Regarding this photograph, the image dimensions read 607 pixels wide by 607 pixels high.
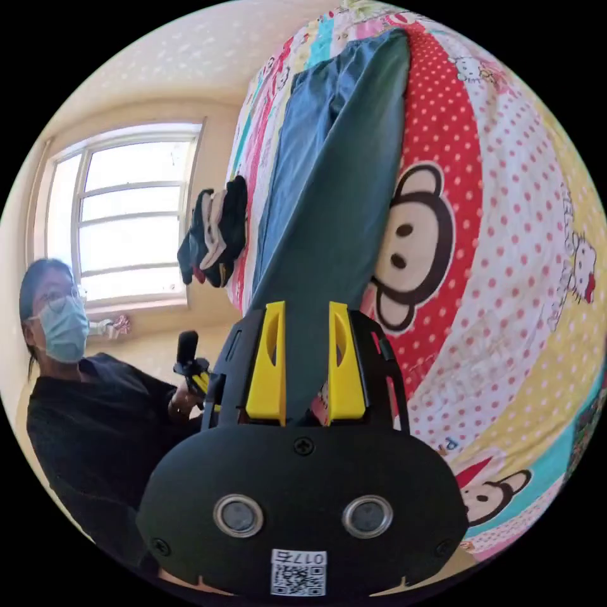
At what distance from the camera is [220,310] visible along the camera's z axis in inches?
68.63

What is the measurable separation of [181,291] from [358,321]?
6.342 feet

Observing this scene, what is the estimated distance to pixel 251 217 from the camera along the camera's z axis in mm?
526

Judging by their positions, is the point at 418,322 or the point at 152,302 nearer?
the point at 418,322

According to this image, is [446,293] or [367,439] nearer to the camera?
[367,439]

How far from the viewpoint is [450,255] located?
0.123 meters

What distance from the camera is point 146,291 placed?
136.6 cm

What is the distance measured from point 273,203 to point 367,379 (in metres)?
0.452

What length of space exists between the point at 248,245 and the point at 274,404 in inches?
23.71

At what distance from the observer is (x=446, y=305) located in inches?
5.19

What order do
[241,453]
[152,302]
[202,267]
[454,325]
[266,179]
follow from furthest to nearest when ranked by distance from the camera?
1. [152,302]
2. [202,267]
3. [266,179]
4. [454,325]
5. [241,453]

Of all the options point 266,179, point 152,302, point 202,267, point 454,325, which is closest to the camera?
point 454,325

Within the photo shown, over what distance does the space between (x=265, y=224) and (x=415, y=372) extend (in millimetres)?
455

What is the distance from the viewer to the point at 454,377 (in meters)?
0.124

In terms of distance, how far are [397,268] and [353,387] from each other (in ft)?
0.511

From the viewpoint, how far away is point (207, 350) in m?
1.392

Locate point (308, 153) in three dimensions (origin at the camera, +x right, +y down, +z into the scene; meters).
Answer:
(0.010, -0.311, 0.272)

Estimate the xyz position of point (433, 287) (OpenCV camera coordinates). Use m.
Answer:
(0.124, -0.022, 0.142)

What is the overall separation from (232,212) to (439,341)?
0.718 m

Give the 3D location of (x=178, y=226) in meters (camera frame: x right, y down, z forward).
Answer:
(-1.151, -0.775, 1.290)

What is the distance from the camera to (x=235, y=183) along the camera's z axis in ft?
1.865

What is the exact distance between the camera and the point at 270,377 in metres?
0.071

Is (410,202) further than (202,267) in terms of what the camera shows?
No
